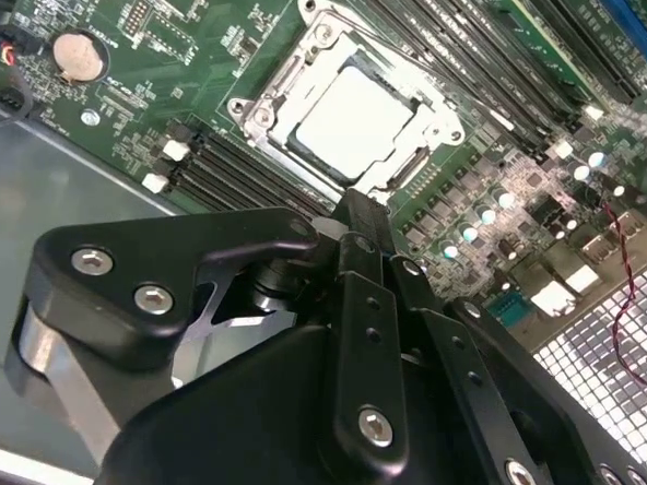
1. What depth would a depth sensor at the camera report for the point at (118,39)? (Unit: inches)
~7.5 in.
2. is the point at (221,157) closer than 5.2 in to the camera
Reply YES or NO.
NO.
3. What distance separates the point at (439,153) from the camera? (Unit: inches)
~8.9 in.
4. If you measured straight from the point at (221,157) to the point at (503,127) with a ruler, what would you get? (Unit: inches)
~5.7 in.
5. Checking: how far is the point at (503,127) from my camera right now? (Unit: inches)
~8.5 in.
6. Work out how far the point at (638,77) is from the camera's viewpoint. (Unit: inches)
~8.2 in.
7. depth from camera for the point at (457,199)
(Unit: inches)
~9.1 in.
